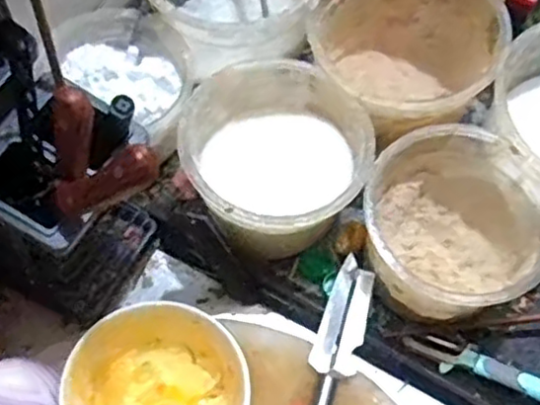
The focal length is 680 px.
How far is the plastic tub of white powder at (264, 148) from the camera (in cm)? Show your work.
Edges: (275, 60), (275, 259)
Actual size: about 17.4 cm
Size in the image = 259 - 60 = 199 px
Depth = focal length * actual size / size in the image = 680 * 17.4 / 199 = 59.5 cm
